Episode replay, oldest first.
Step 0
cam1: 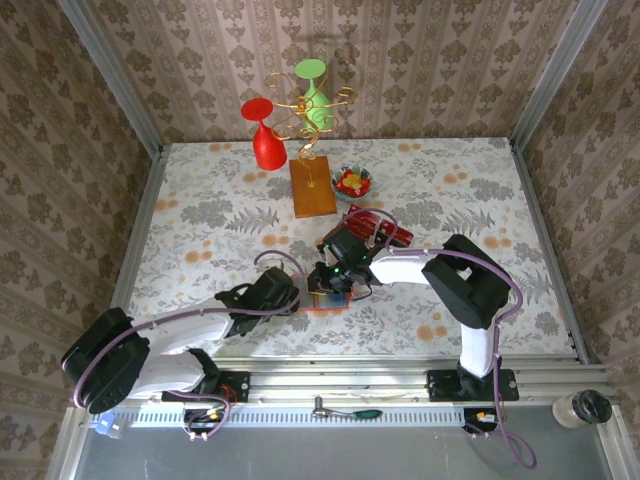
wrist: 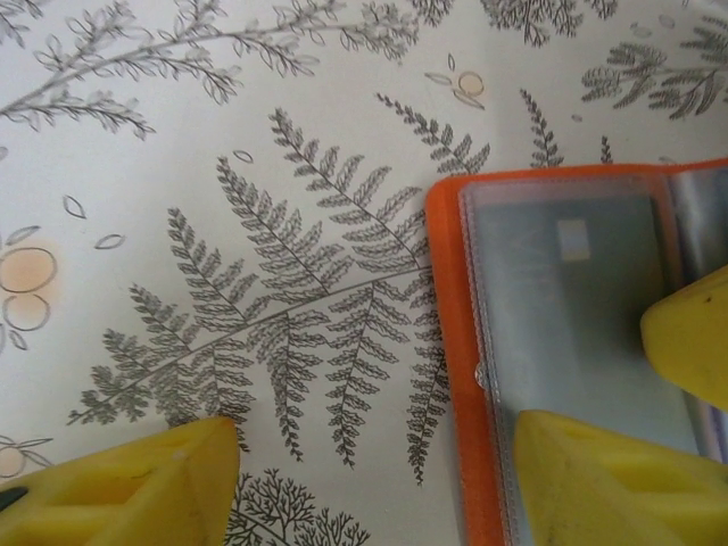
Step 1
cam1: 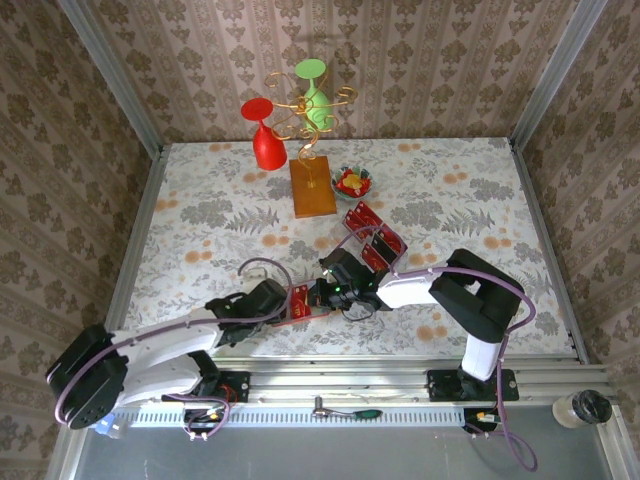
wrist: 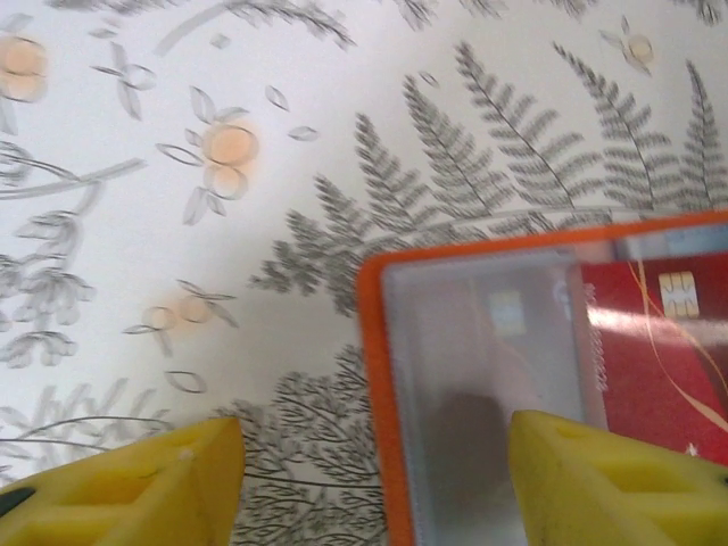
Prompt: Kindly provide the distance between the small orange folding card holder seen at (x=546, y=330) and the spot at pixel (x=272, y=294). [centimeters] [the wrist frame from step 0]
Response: ~7 centimetres

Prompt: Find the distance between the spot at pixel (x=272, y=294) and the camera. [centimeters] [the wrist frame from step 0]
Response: ~11 centimetres

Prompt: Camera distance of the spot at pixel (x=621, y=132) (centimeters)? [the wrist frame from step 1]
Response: ~13 centimetres

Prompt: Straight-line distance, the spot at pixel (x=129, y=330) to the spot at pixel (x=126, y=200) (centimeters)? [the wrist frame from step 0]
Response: ~3 centimetres

